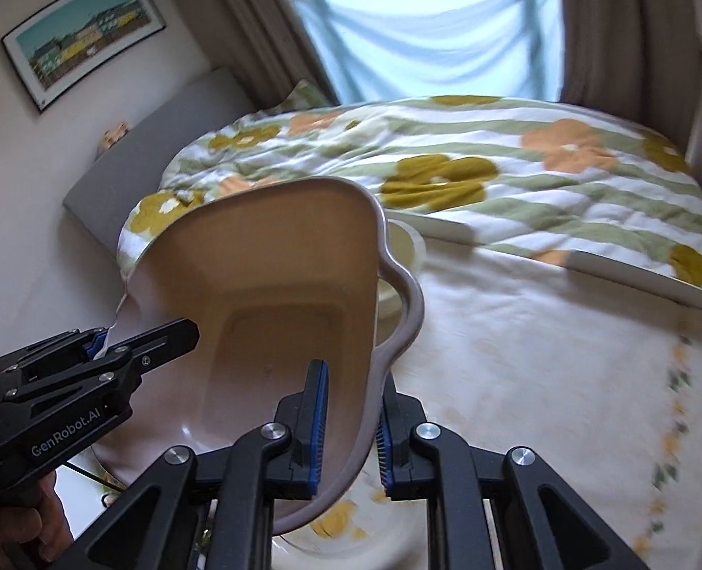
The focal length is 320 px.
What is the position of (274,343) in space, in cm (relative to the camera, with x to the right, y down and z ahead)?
(-4.2, 3.2, 16.5)

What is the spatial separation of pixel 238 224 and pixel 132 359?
8.7cm

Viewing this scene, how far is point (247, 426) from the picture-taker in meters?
0.15

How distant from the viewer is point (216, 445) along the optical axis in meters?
0.15

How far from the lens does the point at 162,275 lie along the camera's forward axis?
0.15m

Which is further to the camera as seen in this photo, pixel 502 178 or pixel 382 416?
pixel 502 178

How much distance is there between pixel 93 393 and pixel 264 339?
100 millimetres

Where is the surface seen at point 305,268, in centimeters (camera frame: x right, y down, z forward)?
(-2.4, -0.9, 16.1)

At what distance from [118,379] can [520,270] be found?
332mm

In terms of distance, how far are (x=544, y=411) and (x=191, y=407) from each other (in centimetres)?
26.0

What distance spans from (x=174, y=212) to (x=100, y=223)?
0.39 meters

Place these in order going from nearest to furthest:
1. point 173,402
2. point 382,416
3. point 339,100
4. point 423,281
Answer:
1. point 382,416
2. point 173,402
3. point 423,281
4. point 339,100

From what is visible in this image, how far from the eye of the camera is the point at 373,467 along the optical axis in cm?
22.6

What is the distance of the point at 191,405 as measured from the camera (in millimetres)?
155

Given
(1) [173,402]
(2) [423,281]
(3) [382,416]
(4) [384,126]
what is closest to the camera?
(3) [382,416]

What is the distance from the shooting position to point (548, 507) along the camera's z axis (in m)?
0.05

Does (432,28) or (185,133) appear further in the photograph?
(185,133)

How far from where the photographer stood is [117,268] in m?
1.05

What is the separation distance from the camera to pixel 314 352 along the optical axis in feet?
0.51

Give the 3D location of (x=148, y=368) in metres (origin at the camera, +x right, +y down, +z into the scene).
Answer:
(-0.099, 0.041, 0.126)

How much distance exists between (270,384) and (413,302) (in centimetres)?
10.3

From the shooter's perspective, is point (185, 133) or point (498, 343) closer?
point (498, 343)

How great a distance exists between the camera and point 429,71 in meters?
1.10
